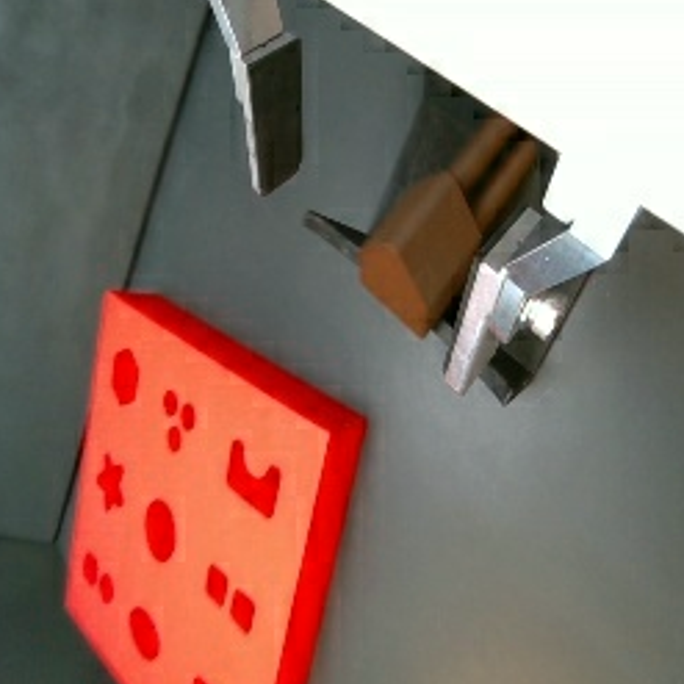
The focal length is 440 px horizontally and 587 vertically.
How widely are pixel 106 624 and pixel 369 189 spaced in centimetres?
34.5

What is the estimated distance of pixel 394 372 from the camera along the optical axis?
0.28 m

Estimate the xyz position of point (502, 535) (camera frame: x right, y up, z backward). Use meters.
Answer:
(0.092, -0.083, -0.249)

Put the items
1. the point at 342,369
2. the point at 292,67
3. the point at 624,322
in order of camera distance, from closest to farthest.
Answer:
1. the point at 292,67
2. the point at 624,322
3. the point at 342,369

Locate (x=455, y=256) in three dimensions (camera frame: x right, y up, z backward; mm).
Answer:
(50, 28, -192)

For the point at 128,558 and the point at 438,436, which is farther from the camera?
the point at 128,558

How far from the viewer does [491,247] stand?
4.22 inches

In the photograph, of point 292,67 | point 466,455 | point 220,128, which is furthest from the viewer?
point 220,128

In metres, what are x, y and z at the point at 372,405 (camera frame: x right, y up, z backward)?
(0.020, -0.032, -0.290)

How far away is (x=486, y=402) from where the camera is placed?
0.831 ft

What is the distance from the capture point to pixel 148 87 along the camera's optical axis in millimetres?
361

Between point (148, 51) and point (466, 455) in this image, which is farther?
point (148, 51)

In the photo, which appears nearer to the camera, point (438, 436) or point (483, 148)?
point (483, 148)

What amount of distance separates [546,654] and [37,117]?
46.6 cm

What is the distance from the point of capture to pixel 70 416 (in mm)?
445

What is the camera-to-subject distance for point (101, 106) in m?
0.36

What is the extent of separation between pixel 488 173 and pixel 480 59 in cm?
17.5

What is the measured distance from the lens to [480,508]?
0.838ft

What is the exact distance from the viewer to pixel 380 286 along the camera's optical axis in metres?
0.20

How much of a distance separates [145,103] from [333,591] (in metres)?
0.33

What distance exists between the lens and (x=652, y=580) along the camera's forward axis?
0.704 ft

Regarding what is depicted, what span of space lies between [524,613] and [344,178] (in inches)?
9.03

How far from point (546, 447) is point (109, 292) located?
1.096 feet
